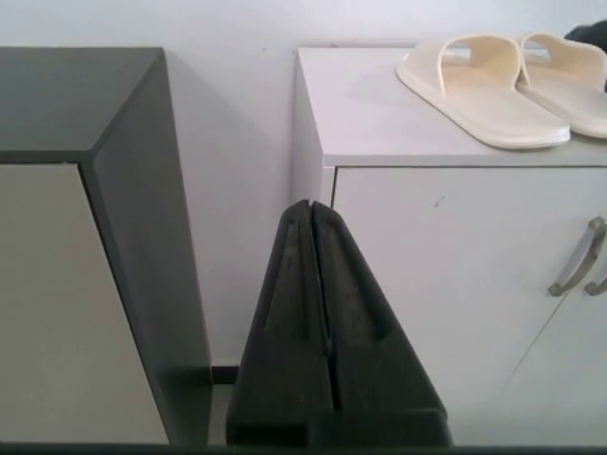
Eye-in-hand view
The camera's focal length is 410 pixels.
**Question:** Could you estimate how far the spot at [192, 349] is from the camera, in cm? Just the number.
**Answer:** 70.8

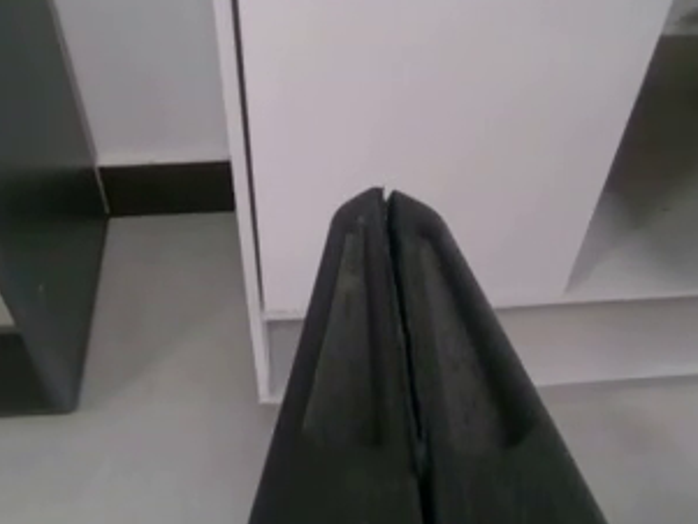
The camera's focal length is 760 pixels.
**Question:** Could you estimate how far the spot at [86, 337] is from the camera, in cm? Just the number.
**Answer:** 72.2

